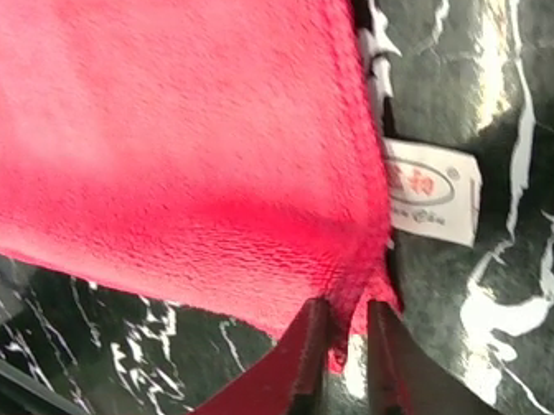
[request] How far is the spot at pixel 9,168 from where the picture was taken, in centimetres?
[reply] 24.8 cm
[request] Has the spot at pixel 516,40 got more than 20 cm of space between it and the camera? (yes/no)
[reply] No
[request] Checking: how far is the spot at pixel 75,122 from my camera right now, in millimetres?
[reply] 208 mm
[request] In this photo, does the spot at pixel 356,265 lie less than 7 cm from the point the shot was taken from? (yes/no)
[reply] No
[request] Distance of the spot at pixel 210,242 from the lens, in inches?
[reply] 7.4 in
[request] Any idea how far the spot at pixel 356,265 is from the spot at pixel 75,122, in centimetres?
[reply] 10.4 cm
